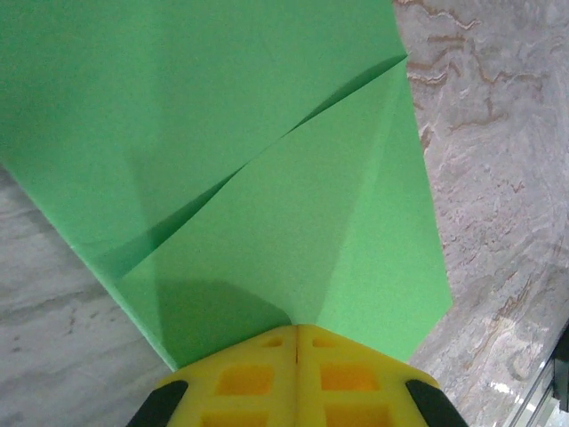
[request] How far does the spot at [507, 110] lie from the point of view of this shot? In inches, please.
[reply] Depth: 5.9 in.
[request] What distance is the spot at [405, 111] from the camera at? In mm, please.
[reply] Approximately 105 mm.
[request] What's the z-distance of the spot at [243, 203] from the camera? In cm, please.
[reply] The spot at [243, 203] sits about 7.6 cm away.
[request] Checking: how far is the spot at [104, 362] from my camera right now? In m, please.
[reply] Approximately 0.065 m.
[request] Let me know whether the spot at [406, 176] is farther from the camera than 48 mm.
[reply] yes
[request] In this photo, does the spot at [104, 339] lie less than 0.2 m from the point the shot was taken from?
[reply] yes
